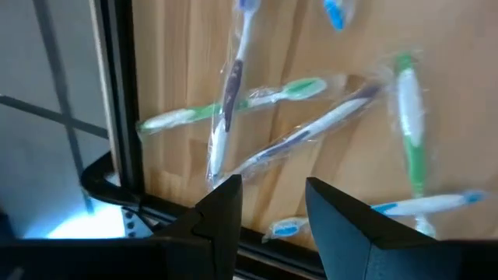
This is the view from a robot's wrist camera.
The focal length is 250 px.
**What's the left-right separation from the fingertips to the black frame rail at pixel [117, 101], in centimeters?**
14.0 cm to the left

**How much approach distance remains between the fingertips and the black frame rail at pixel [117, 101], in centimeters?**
About 14.4 cm

